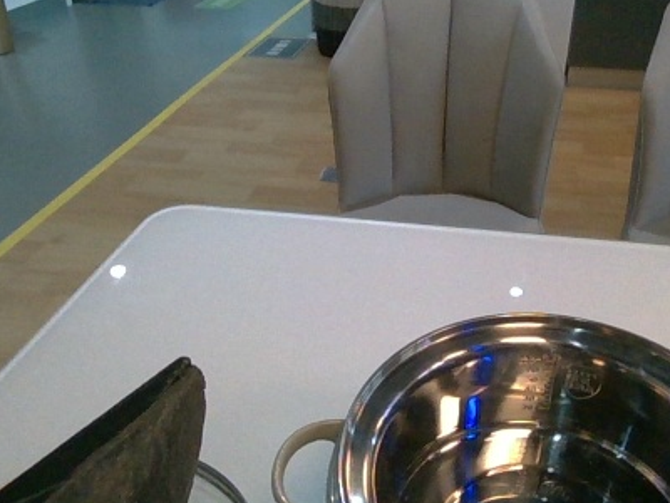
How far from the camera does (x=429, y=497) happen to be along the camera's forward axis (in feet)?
1.41

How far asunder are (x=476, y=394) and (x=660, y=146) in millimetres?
1045

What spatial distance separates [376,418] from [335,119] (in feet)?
3.58

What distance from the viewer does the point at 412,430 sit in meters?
0.42

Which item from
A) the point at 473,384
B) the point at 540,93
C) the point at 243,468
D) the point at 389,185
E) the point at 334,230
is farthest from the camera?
the point at 389,185

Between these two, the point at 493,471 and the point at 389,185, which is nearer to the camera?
the point at 493,471

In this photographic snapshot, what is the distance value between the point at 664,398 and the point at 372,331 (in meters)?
0.33

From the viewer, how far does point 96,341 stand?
0.69m

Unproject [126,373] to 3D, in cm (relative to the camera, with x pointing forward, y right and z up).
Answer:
(64.6, -19.1, -11.3)

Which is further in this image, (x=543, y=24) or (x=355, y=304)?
(x=543, y=24)

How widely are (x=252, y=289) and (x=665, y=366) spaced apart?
1.502 feet

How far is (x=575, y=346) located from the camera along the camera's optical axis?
0.42 meters

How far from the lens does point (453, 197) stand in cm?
151.9

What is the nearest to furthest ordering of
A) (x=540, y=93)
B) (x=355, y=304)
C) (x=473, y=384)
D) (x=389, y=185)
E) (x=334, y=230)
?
(x=473, y=384) < (x=355, y=304) < (x=334, y=230) < (x=540, y=93) < (x=389, y=185)

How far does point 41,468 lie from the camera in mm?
79

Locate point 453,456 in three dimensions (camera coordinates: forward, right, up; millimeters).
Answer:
(439, 79, -136)

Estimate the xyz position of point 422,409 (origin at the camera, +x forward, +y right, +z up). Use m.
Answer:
(0.419, 0.056, -0.100)

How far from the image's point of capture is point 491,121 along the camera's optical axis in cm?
141.7

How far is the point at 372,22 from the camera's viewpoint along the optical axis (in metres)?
1.37

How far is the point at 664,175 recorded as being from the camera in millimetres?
1302

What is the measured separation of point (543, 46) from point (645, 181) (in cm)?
34.6

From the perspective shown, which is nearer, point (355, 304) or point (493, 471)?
point (493, 471)

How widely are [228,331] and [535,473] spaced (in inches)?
13.97
